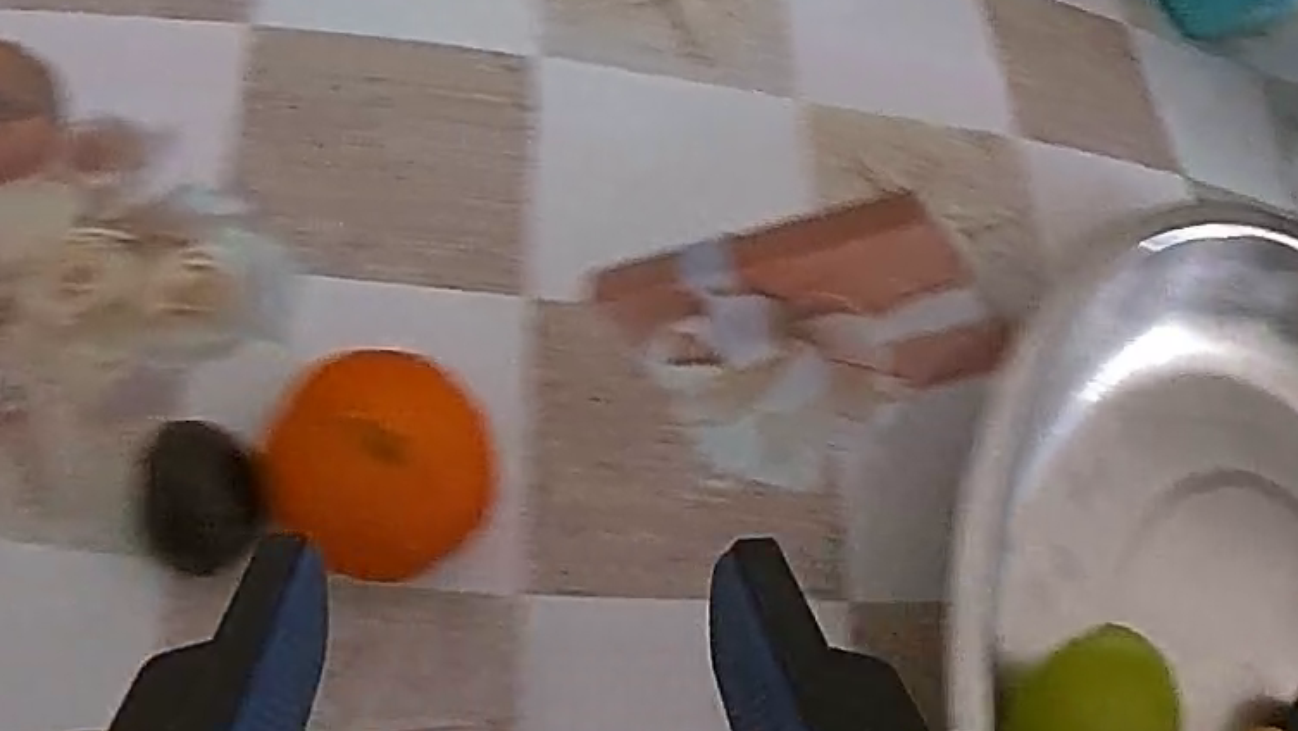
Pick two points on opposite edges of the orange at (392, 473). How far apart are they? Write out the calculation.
Actual span ≈ 3.7 cm
Edge pixels: (297, 388), (464, 538)
Span in pixels = √((464 - 297)² + (538 - 388)²) = 224 px
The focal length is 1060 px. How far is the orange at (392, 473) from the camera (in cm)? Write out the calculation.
Depth = focal length · actual span / span in pixels = 1060 · 3.7 / 224 = 17.5 cm
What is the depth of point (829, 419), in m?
0.22
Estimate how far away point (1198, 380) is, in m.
0.24
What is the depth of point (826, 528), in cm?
20.6
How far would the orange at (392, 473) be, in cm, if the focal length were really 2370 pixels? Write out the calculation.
Depth = focal length · actual span / span in pixels = 2370 · 3.7 / 224 = 39.1 cm
